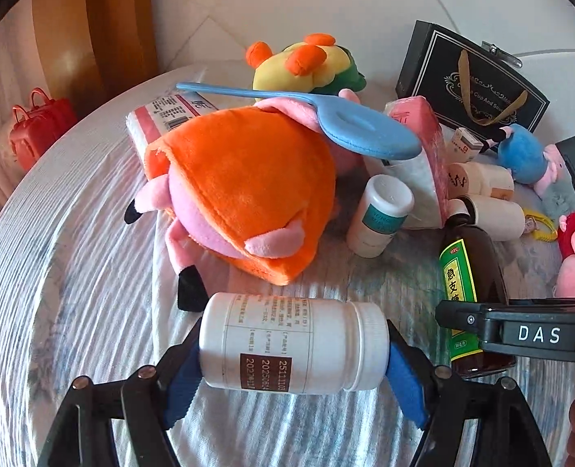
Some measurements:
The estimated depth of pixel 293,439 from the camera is 4.3 in.
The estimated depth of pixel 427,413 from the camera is 2.1 in.
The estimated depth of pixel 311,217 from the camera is 5.5 in.
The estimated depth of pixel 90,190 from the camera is 8.3 in.
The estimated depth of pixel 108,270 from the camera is 6.4 in.
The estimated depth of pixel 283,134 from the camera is 5.5 in.
